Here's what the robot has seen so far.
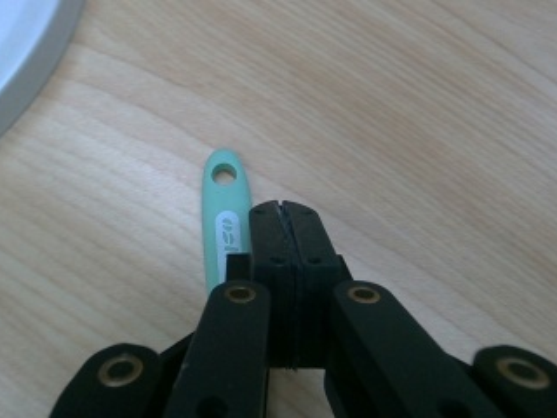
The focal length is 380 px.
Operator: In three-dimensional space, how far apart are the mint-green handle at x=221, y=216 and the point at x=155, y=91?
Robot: 0.061 m.
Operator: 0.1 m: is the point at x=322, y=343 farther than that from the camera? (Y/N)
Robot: N.
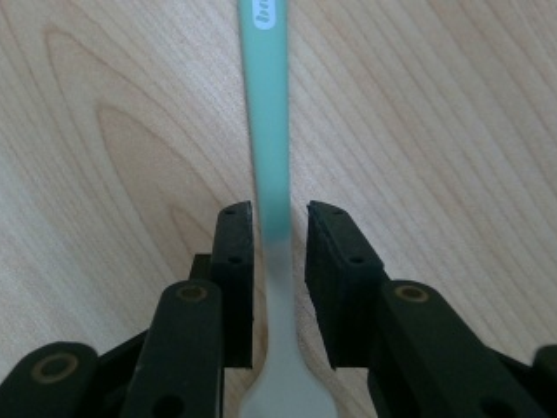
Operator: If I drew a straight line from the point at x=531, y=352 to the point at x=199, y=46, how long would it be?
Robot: 0.154 m.
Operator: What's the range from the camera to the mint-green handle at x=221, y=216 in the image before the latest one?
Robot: 0.093 m.
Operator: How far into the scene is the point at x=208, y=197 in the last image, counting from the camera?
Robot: 0.121 m.
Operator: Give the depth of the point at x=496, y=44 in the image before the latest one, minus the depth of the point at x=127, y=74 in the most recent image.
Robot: 0.030 m.
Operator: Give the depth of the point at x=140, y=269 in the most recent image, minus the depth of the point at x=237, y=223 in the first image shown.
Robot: 0.025 m.
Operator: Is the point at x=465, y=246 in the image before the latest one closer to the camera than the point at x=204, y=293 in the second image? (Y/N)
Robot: N.
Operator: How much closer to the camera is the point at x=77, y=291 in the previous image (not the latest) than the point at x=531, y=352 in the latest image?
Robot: 0.032 m.
